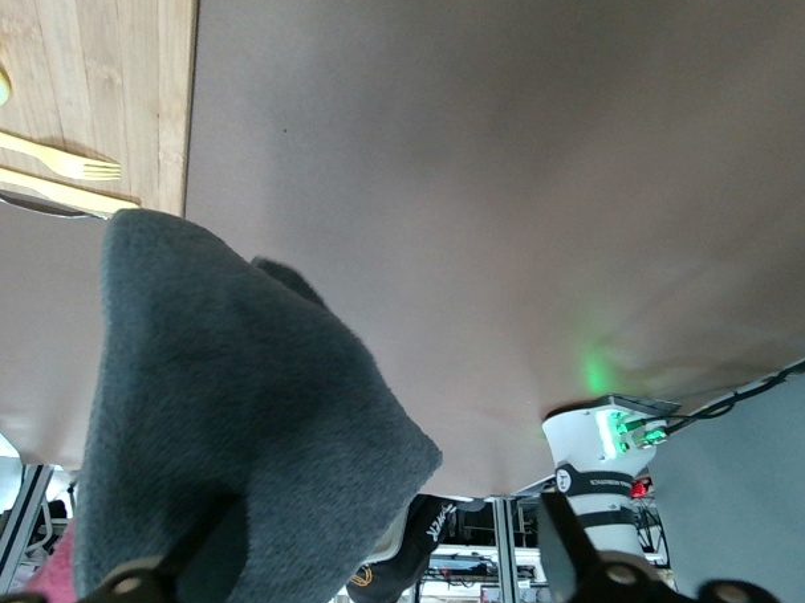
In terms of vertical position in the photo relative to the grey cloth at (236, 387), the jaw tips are further down.
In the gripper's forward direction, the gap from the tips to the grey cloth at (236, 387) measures 0.9 centimetres.
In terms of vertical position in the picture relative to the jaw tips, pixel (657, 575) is further down.
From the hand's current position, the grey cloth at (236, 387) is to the left.
